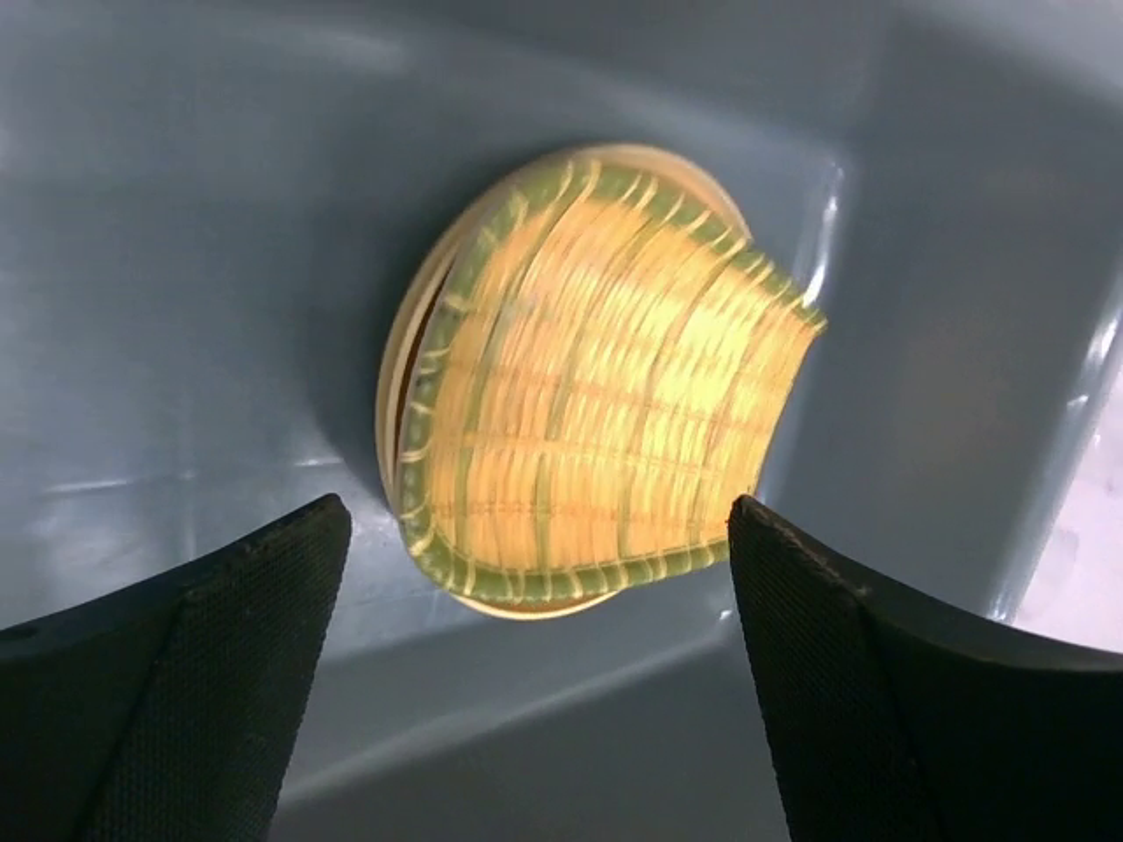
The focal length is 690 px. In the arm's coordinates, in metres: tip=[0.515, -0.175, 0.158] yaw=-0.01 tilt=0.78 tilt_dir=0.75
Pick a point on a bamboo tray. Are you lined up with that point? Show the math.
Bamboo tray: at (599, 346)
Spot straight below the gripper: (331, 360)
Error right in the image ≈ 0.100 m
Error up in the image ≈ -0.002 m
Image right, in the arm's axes = (cos(yaw), sin(yaw)) = (cos(-0.01), sin(-0.01)) = (1.000, -0.010)
Image up, in the arm's axes = (-sin(yaw), cos(yaw)) = (0.010, 1.000)
Move = error right * image right + error up * image up = 0.100 * (1.000, -0.010) + (-0.002) * (0.010, 1.000) = (0.100, -0.003) m
New position = tip + move = (0.515, -0.175) + (0.100, -0.003) = (0.615, -0.178) m
Length of the move = sqrt(0.100^2 + (-0.003)^2) = 0.100 m
Lined up (within 0.02 m)? 0.100 >= 0.02, so no
